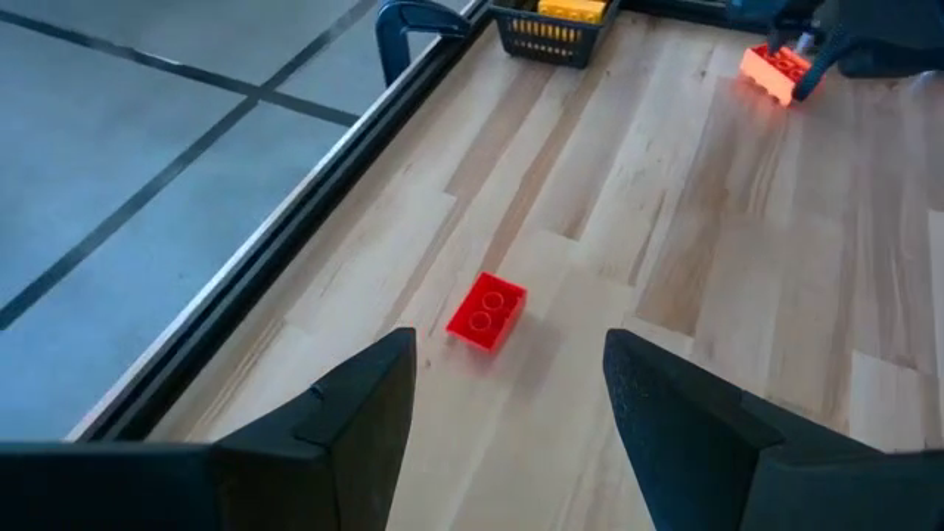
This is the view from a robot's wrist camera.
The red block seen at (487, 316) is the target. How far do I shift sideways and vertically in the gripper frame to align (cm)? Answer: 0.3 centimetres left / 6.9 centimetres down
